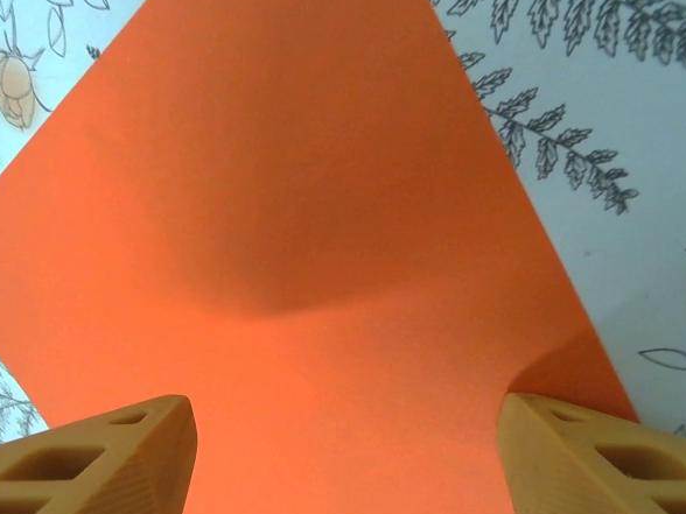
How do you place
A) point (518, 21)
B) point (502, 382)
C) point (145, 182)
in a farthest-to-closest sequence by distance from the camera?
point (145, 182)
point (502, 382)
point (518, 21)

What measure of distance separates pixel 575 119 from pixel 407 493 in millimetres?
93

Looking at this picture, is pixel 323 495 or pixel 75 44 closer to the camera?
pixel 75 44

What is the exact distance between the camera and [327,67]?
0.270 feet

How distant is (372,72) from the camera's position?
0.079 metres

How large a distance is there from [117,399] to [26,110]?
9.2cm

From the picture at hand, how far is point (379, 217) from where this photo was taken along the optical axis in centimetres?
8.8

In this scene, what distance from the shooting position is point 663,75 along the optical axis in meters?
0.063

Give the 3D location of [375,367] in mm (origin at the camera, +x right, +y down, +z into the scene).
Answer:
(7, 25, 102)

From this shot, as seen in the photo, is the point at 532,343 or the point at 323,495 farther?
the point at 323,495

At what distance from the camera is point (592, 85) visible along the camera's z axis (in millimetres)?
67

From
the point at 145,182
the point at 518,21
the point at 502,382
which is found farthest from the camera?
the point at 145,182

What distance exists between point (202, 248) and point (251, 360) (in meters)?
0.031

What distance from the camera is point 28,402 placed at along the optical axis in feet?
0.590

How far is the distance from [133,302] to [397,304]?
0.079 metres

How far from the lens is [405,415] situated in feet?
0.341

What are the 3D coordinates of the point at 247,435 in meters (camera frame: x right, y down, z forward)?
(-0.027, 0.050, 0.131)

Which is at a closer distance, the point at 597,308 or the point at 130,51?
the point at 597,308

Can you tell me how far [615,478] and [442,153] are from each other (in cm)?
5.5

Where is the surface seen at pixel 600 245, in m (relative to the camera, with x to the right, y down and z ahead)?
(0.042, -0.002, 0.074)

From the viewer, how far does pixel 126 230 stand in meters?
0.120

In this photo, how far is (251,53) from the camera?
88 mm

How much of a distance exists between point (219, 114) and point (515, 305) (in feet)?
0.229
